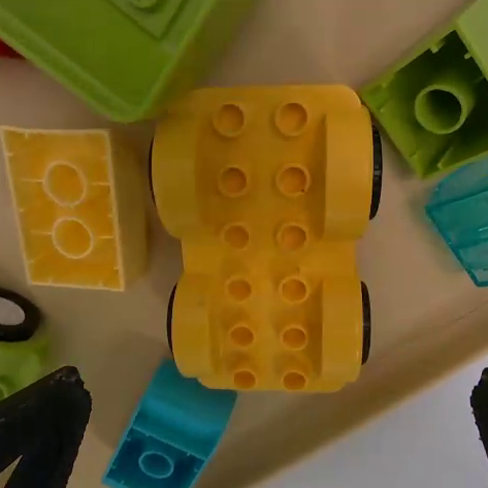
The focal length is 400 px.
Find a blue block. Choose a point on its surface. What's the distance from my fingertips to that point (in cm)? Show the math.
Where the fingertips would meet: at (278, 390), depth ≈ 9.5 cm
Blue block: at (168, 427), depth ≈ 14.4 cm
Forward = object depth - fingertip depth = 14.4 - 9.5 = 4.9 cm
Right of the fingertips ≈ -3.9 cm
Down from the fingertips ≈ 3.1 cm
Distance = √(forward² + right² + down²) = √(4.9² + (-3.9)² + 3.1²) = 7.0 cm
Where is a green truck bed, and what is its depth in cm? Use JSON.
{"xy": [124, 44], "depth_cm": 9.7}
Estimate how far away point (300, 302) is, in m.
0.122
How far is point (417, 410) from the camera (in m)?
0.161
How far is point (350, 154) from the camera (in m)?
0.098
